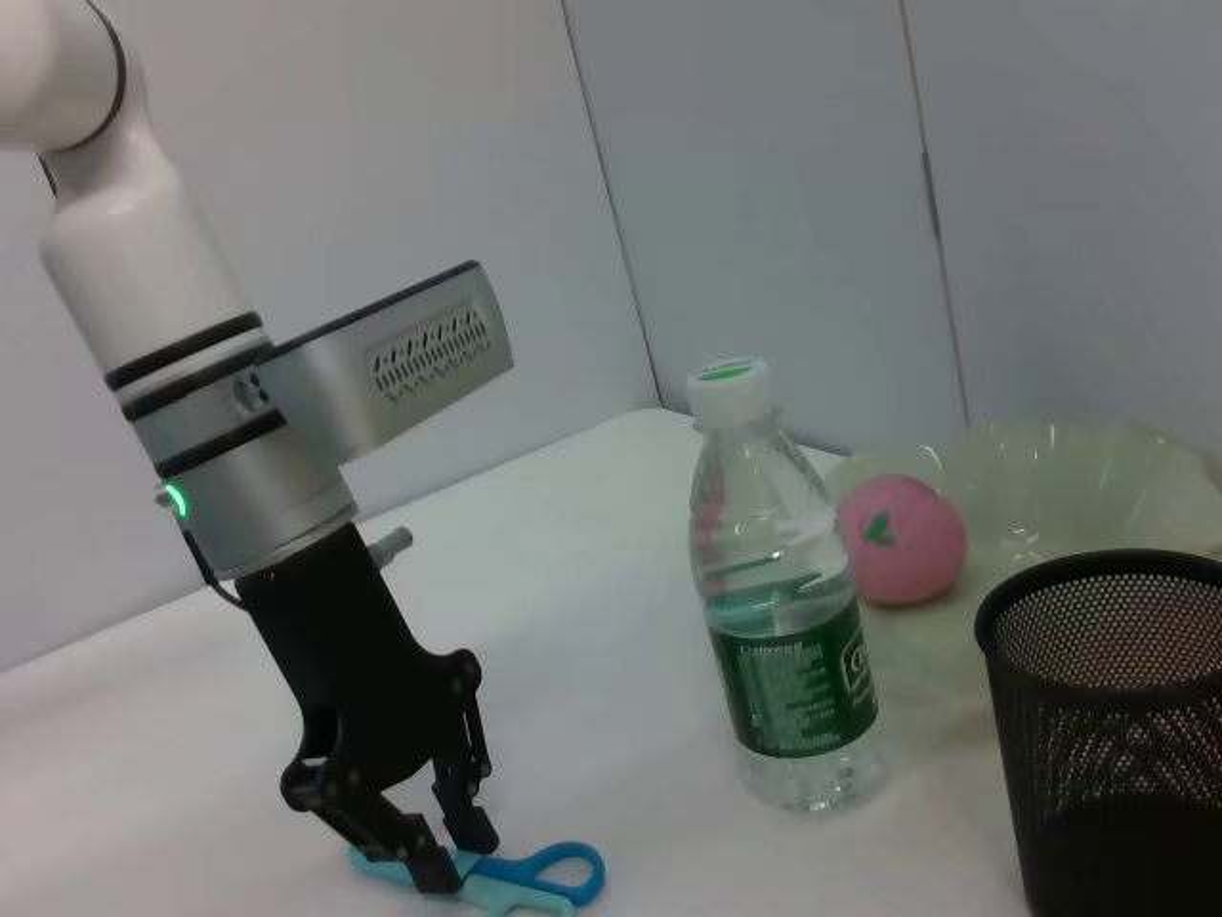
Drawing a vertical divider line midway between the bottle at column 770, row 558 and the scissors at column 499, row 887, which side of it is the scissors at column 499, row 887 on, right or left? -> left
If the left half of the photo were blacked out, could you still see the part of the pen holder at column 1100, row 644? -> yes
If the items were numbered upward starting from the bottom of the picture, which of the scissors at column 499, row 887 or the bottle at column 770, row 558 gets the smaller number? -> the scissors
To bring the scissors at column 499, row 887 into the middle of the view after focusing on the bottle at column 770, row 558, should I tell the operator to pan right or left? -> left
